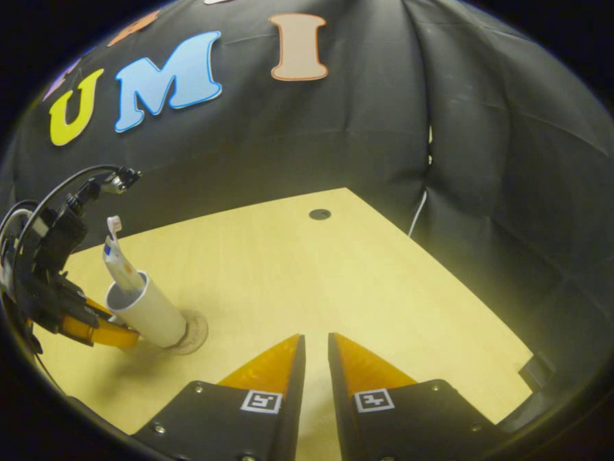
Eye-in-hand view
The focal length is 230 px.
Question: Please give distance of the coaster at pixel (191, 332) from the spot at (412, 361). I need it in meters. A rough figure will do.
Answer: 0.28

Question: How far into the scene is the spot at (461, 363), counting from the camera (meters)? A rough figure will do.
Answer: 0.17

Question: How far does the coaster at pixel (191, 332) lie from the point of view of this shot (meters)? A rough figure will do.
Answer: 0.24

